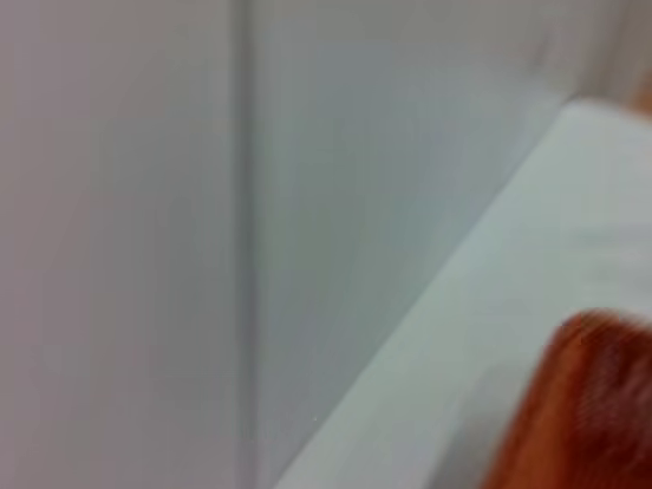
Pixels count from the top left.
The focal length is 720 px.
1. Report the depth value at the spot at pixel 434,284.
23.7 in.
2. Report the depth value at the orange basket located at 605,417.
18.6 in.
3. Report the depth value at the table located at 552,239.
25.6 in.
